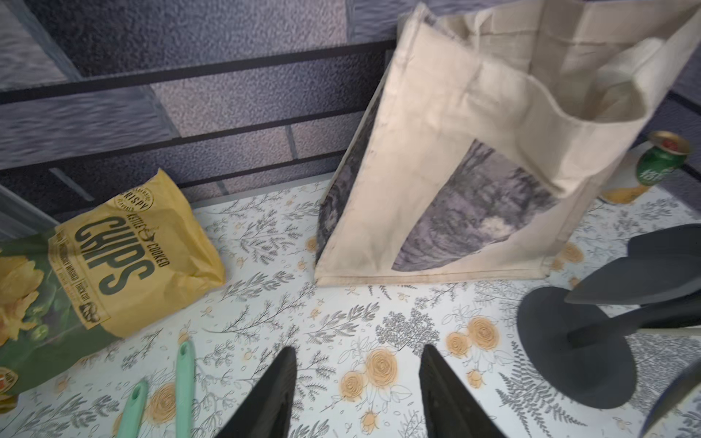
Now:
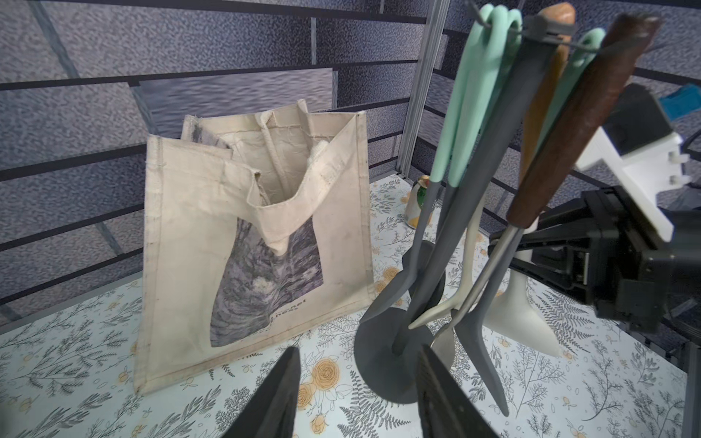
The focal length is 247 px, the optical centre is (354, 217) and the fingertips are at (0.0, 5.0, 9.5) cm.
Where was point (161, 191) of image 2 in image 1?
[396, 93]
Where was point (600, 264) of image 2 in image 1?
out of view
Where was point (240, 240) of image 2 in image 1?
[467, 167]
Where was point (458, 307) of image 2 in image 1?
out of view
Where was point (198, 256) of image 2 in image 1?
[402, 176]
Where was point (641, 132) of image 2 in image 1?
out of view
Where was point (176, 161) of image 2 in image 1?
[424, 57]
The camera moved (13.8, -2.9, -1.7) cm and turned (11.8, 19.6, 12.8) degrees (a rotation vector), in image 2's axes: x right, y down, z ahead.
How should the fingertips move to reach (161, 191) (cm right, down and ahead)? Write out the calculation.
Match in image 1: (396, 93)
Lens distortion: small
With the camera's turn undone = (396, 93) rotated by (-11.8, -19.6, -12.8) degrees = (290, 153)
Shift in x = 290 − 161 = 129 px
Pixels from centre = 290 − 354 = -64 px
Depth = (focal length × move right − pixels from centre × move ahead) / shift = (247 × 13.8 − (-64) × (-1.7)) / 129 = (3408.6 − 108.8) / 129 = 3299.8 / 129 = 25.6 cm
Right of the camera ≈ -20.1 cm
Down from the camera ≈ -2.5 cm
Offset = (right, down, depth) − fingertips = (-20.1, -2.5, 25.6) − (0.0, 5.0, 9.5) = (-20.1, -7.5, 16.1) cm
Between the fingers? no
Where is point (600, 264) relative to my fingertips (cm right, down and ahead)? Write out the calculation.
Match in image 1: out of view, so can't triangulate
Depth by eye ≈ 18.1 cm
Right of the camera ≈ 18.2 cm
Down from the camera ≈ 3.2 cm
Offset = (right, down, depth) − fingertips = (18.2, 3.2, 18.1) − (0.0, 5.0, 9.5) = (18.2, -1.8, 8.6) cm
Between the fingers? no
